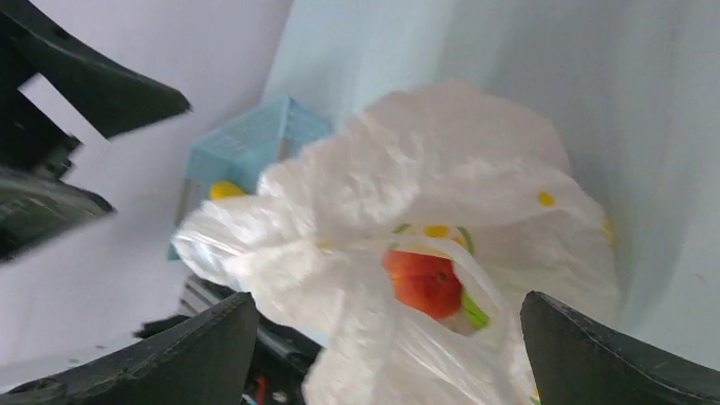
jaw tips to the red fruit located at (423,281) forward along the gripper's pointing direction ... 15 centimeters
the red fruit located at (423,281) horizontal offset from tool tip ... 3 centimeters to the right
